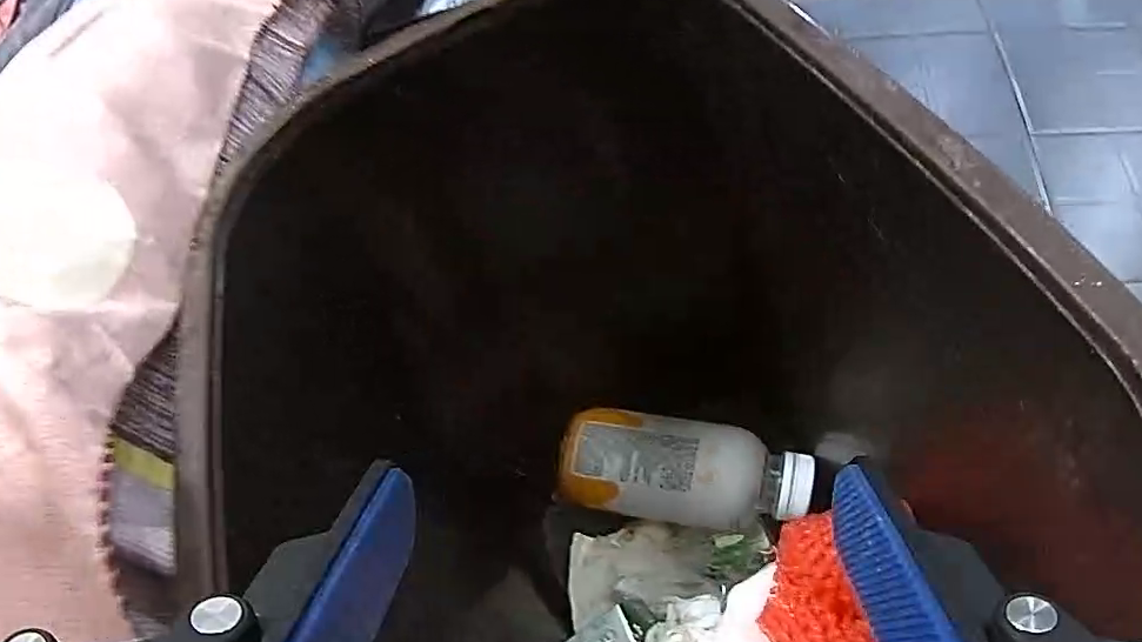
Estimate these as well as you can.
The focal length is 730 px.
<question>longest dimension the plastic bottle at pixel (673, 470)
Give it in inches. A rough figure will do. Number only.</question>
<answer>6</answer>
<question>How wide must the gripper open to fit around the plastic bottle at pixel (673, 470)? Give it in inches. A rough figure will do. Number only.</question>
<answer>2</answer>
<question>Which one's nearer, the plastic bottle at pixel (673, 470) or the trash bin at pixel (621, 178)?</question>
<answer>trash bin</answer>
